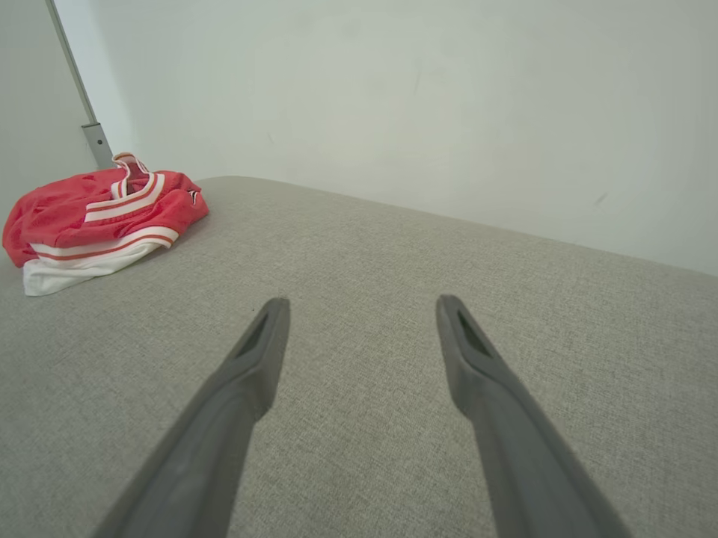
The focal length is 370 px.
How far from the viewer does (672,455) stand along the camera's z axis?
0.144m

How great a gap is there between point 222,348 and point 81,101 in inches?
41.71

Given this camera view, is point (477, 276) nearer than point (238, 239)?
Yes

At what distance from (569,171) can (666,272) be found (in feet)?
0.751

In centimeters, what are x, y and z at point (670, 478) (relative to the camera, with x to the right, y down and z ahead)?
(13.0, 8.8, 13.6)

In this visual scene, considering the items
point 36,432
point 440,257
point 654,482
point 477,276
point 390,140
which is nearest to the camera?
point 654,482

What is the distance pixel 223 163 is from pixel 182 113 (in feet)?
0.479

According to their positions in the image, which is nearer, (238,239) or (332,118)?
(238,239)

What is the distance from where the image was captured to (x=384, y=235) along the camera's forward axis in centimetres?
34.7

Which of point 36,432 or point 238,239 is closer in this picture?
point 36,432

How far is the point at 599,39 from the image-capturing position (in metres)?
0.395

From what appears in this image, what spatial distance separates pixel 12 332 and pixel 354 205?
32.3 cm

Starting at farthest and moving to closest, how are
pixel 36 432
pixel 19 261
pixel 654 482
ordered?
pixel 19 261
pixel 36 432
pixel 654 482

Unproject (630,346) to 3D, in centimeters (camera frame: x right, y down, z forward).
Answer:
(15.9, 4.5, 20.0)

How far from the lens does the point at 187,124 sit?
87.5cm

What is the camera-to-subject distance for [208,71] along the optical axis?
0.766 metres

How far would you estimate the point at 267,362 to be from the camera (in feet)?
0.289

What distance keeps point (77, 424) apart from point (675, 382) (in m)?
0.324

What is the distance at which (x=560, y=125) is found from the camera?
449 mm

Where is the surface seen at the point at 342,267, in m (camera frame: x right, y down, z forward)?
(-0.013, -0.001, 0.295)

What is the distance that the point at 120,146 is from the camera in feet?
3.639

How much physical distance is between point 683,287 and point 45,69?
4.130 ft

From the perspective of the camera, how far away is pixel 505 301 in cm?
24.4
